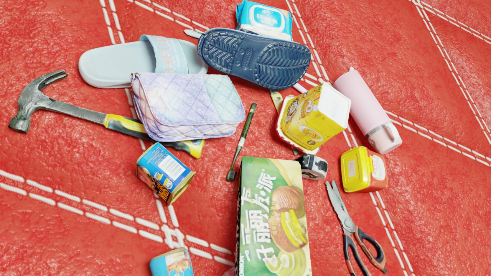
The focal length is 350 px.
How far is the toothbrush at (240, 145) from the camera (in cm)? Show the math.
Edges: (255, 103), (229, 181)
Physical size across the view ≈ 17.0 cm
Apparent size = √((255 − 229)² + (181 − 103)²) = 82 px
Distance from the camera = focal length × physical size / apparent size = 350 × 17.0 / 82 = 72.6 cm
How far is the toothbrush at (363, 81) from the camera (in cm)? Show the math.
Edges: (353, 68), (361, 130)
Physical size across the view ≈ 15.4 cm
Apparent size = √((361 − 353)² + (130 − 68)²) = 63 px
Distance from the camera = focal length × physical size / apparent size = 350 × 15.4 / 63 = 85.6 cm
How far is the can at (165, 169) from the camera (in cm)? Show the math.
Edges: (143, 152), (184, 191)
Physical size across the view ≈ 9.7 cm
Apparent size = √((184 − 143)² + (191 − 152)²) = 57 px
Distance from the camera = focal length × physical size / apparent size = 350 × 9.7 / 57 = 59.6 cm
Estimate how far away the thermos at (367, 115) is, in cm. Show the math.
Edges: (341, 75), (392, 150)
Physical size across the view ≈ 20.4 cm
Apparent size = √((392 − 341)² + (150 − 75)²) = 91 px
Distance from the camera = focal length × physical size / apparent size = 350 × 20.4 / 91 = 78.5 cm
